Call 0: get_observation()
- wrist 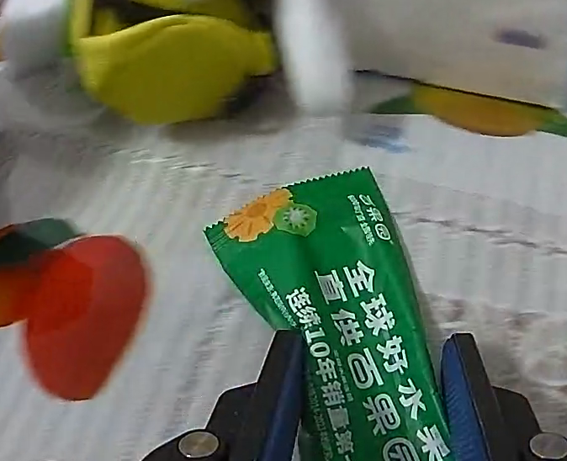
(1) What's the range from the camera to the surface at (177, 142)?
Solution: 0.181 meters
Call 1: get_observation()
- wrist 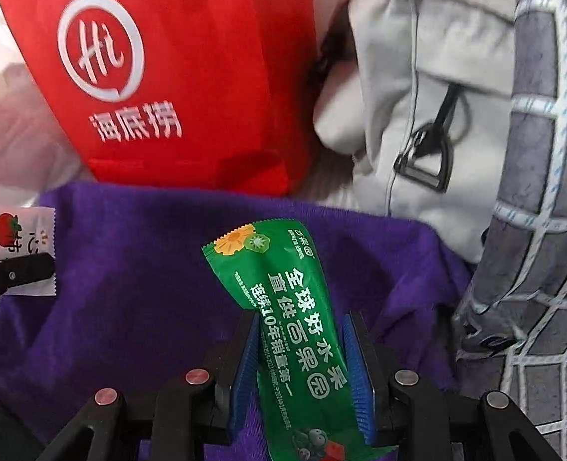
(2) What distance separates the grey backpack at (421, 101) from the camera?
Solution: 0.147 meters
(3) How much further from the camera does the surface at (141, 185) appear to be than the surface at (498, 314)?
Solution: 0.128 meters
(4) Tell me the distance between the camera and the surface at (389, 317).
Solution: 0.157 meters
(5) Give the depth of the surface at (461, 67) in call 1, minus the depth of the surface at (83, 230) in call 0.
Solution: -0.046 meters
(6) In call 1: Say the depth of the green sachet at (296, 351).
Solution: 0.111 meters
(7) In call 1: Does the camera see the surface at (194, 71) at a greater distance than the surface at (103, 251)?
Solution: no
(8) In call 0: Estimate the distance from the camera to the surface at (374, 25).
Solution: 0.173 meters
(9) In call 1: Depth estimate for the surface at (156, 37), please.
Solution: 0.141 meters
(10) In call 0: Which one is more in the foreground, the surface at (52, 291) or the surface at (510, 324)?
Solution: the surface at (510, 324)
